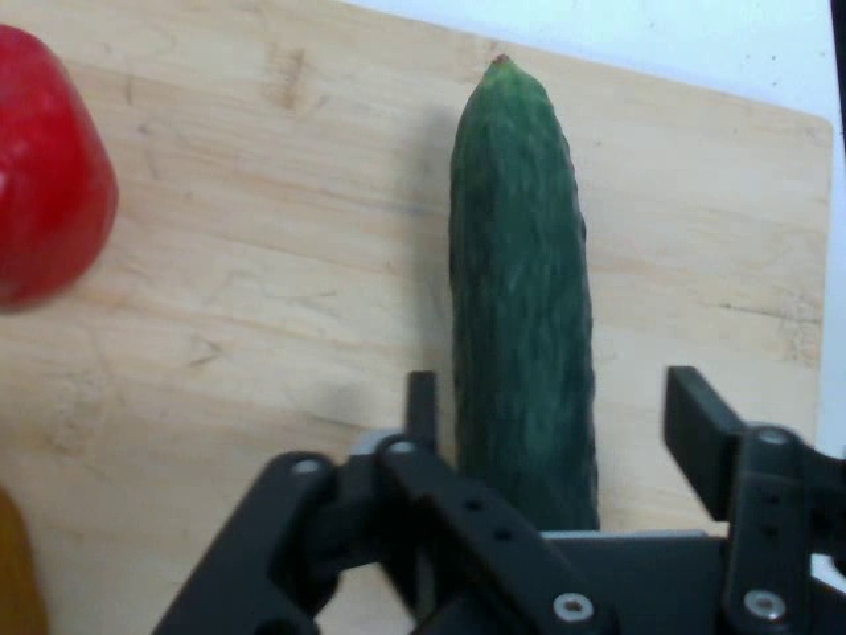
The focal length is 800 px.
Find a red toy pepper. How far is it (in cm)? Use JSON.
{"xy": [38, 172], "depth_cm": 19.2}
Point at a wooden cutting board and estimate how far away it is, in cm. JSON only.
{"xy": [237, 304], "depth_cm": 24.5}
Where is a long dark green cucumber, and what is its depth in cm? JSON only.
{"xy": [521, 291], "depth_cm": 20.1}
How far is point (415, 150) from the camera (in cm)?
26.6
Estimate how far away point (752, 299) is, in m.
0.265
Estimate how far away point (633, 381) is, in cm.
25.3
